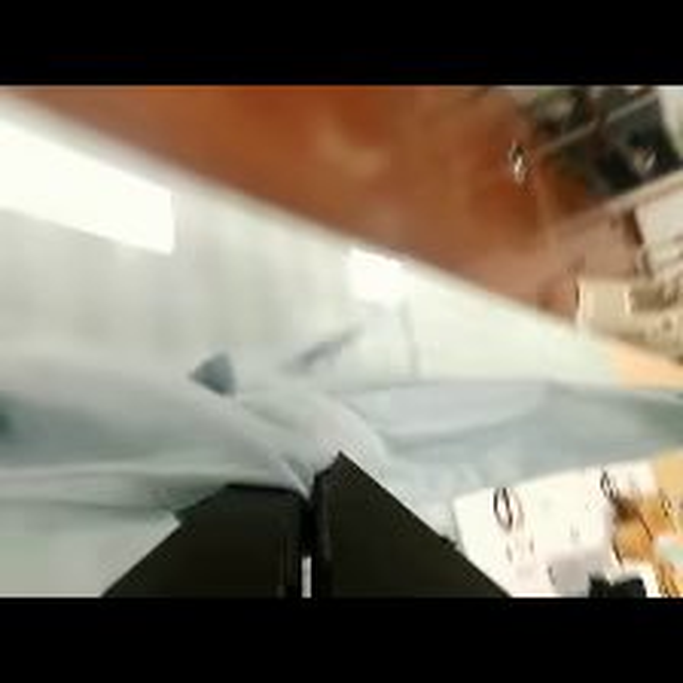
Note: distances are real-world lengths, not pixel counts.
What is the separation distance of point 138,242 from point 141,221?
0.027 metres

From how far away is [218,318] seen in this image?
73.9 cm

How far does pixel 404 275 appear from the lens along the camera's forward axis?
111.1 cm

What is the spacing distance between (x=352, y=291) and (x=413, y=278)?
19.2cm

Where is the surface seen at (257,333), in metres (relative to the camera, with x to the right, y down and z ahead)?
(-0.065, -0.021, 0.782)

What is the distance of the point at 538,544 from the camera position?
46.66 inches

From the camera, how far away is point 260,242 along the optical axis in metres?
0.848

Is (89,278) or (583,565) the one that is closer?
(89,278)

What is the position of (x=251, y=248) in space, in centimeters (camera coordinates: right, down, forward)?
(-7.6, -11.9, 83.0)

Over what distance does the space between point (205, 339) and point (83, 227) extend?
15.4 centimetres

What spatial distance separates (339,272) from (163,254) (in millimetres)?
312

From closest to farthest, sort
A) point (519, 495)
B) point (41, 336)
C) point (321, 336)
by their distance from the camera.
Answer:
point (41, 336), point (321, 336), point (519, 495)

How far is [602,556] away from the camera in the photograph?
54.51 inches

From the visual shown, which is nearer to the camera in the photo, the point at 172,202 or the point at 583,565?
the point at 172,202

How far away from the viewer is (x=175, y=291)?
705mm

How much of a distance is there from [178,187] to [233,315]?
147 millimetres

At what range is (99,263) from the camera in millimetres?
640

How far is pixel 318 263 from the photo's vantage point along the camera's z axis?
3.059 ft

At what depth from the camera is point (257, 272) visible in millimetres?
823

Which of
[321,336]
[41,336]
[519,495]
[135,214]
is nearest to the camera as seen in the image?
[41,336]

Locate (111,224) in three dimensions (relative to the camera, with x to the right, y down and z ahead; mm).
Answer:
(-189, -119, 670)

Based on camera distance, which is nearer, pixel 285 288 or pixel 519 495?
pixel 285 288

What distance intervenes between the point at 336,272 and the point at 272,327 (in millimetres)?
188
